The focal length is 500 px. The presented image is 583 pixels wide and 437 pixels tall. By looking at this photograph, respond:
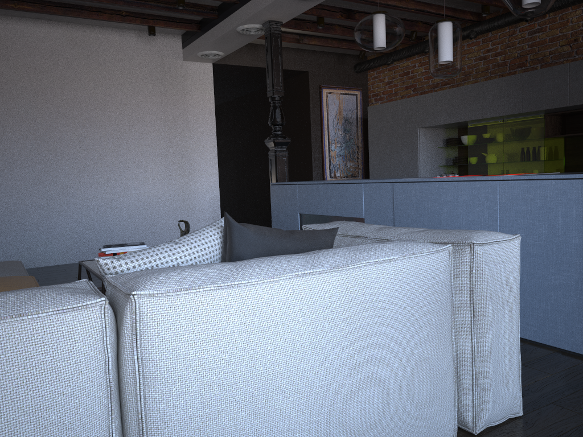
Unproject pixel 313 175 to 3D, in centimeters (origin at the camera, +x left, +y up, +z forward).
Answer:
(-34, 69, 752)

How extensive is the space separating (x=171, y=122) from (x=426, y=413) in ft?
18.1

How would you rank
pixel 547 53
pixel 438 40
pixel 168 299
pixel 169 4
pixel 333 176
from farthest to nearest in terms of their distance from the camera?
pixel 333 176 > pixel 547 53 > pixel 169 4 > pixel 438 40 > pixel 168 299

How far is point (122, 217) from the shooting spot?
6120mm

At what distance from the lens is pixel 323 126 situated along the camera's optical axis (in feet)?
24.6

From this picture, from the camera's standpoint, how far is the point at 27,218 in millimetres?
5589

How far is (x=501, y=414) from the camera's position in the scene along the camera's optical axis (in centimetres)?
173

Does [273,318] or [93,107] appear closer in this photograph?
[273,318]

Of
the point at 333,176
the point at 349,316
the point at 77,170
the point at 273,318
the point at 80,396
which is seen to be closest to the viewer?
the point at 80,396

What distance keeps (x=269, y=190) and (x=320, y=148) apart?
60.3 inches

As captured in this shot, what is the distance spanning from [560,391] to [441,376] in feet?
2.43

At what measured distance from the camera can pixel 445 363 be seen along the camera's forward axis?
159 cm

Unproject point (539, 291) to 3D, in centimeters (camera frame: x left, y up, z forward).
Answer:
(-122, -34, 248)

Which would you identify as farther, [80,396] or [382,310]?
[382,310]

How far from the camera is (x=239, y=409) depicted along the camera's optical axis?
1.19 m

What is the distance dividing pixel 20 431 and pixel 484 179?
2.41 meters

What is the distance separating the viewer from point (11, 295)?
41.7 inches

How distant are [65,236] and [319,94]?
13.2 feet

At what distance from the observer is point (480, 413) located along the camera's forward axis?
1676 millimetres

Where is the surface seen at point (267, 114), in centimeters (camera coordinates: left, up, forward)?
(40, 181, 853)

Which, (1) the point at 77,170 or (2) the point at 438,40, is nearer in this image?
(2) the point at 438,40

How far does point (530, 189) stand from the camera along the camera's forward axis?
247 cm

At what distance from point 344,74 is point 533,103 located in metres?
3.41
